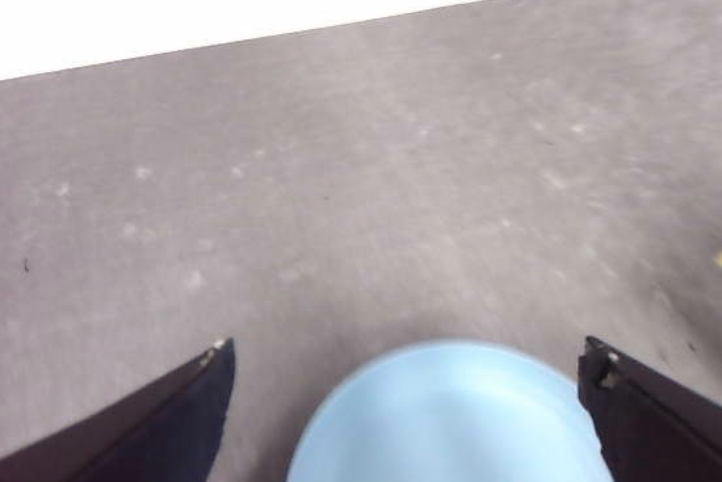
To aim straight at the light-blue round plate at pixel 457,447, how far up or down in the tool frame should the gripper travel? Use cm. Answer: Down: 17.5 centimetres.
Would the gripper have to move left or right to meet the light-blue round plate at pixel 457,447? Answer: Right.
How far back from the lens is the light-blue round plate at pixel 457,447? Use cm. Answer: About 36.5 centimetres.
